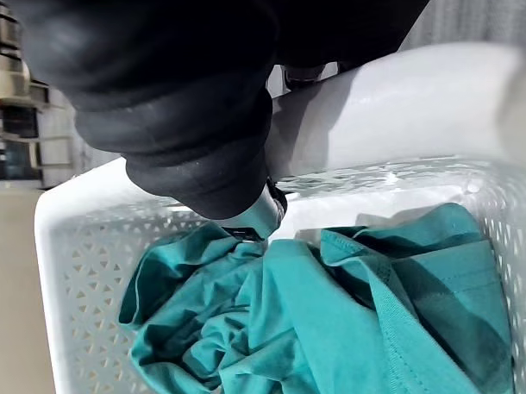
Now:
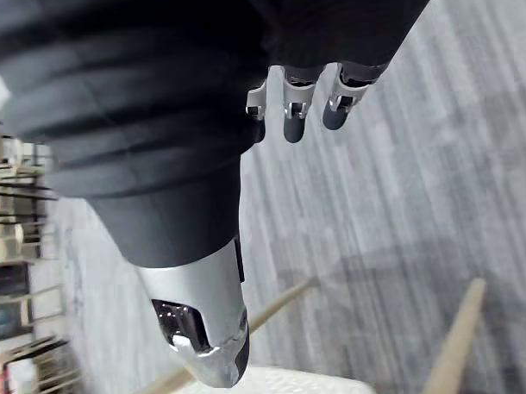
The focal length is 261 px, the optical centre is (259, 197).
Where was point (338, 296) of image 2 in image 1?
hidden
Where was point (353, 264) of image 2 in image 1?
hidden
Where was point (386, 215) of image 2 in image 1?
hidden
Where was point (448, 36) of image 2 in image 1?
out of view
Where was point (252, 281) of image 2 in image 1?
hidden
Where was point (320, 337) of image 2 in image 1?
hidden
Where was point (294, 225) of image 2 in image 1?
hidden
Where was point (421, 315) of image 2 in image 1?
hidden
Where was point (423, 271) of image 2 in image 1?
hidden
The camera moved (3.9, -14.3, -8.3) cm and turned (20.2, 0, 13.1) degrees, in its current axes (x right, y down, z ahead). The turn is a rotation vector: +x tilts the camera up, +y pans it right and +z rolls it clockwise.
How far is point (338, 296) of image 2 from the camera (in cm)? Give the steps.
Match in image 1: hidden, so can't triangulate
Depth by eye: about 75.0 cm
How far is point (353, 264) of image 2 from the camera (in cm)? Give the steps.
Match in image 1: hidden, so can't triangulate
Depth by eye: about 71.2 cm
